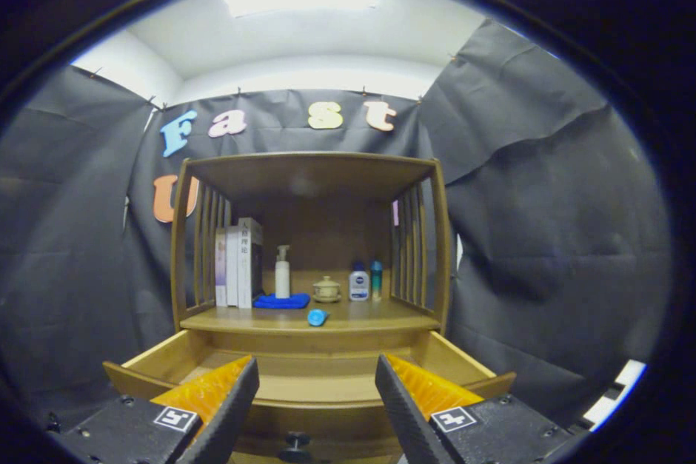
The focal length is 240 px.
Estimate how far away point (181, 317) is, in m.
0.427
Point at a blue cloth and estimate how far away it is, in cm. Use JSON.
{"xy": [297, 301], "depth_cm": 62.9}
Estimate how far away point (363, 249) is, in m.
0.777
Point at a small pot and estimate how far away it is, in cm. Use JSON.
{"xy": [326, 290], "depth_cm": 69.5}
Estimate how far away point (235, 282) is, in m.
0.613
